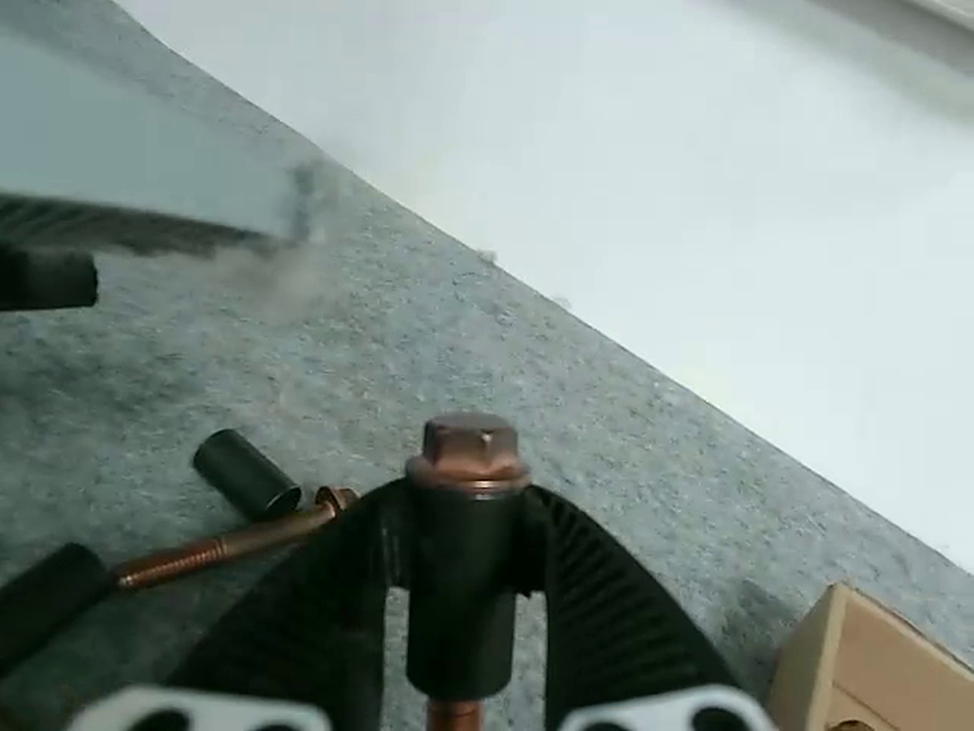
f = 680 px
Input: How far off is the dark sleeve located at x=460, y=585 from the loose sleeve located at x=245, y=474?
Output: 5.4 inches
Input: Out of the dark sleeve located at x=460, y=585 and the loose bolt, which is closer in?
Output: The dark sleeve
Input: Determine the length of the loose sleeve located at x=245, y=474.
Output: 1.5 inches
